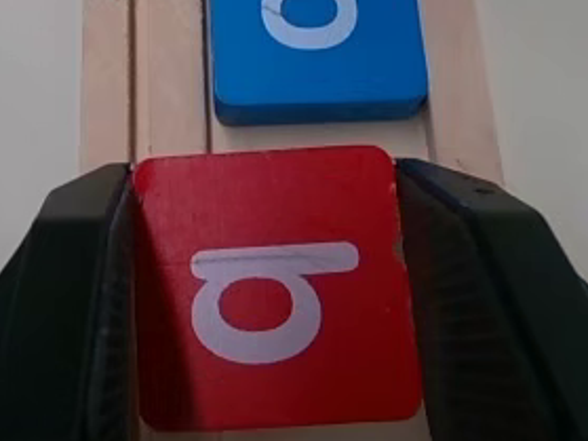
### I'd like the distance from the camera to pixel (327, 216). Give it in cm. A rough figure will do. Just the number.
10

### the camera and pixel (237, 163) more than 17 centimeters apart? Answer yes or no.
no

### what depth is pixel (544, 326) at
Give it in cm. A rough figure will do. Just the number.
7

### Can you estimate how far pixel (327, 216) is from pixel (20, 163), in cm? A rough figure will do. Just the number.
6

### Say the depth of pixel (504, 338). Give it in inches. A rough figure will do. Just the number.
3

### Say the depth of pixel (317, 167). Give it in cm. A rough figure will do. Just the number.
10

